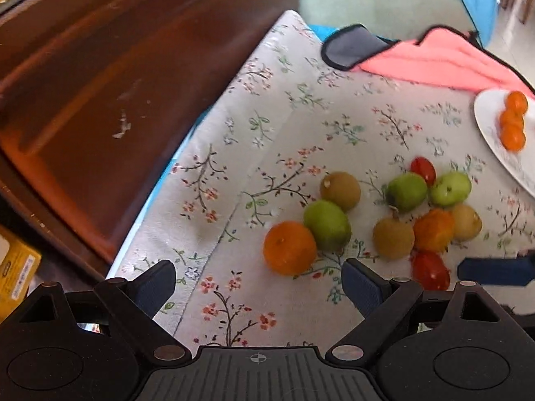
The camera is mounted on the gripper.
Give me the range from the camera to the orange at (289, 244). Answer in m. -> 0.180 m
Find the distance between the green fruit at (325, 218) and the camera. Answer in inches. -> 7.5 in
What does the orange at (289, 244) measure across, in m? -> 0.033 m
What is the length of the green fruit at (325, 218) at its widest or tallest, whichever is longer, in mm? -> 37 mm
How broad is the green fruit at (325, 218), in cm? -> 2.5 cm
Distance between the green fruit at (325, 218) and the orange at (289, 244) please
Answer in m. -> 0.030 m
